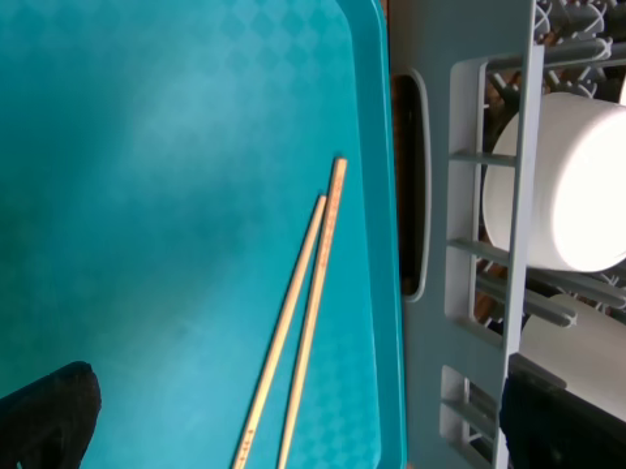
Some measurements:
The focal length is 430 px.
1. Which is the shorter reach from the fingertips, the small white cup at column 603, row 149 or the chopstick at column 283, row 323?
chopstick
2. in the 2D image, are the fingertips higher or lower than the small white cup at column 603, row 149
lower
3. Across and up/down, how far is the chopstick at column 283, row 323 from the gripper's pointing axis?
1.2 cm to the left, 10.8 cm down
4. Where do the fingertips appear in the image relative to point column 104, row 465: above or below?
above
